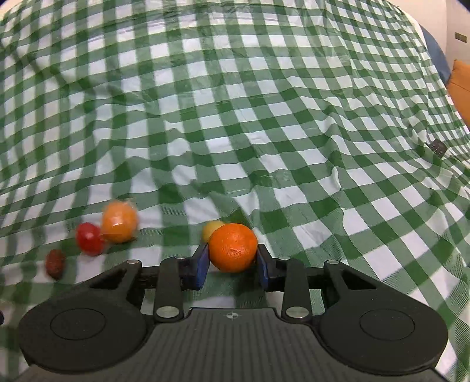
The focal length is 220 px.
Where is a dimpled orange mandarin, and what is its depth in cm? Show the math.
Position in the image: (233, 247)
Edge pixels: (233, 223), (233, 273)
Apparent size = 273 - 223 = 50 px
Physical size ≈ 3.2 cm
Depth = focal length · physical size / apparent size = 220 · 3.2 / 50 = 14.1 cm
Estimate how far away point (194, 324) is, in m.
0.051
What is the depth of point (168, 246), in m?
0.185
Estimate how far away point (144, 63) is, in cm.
32.5
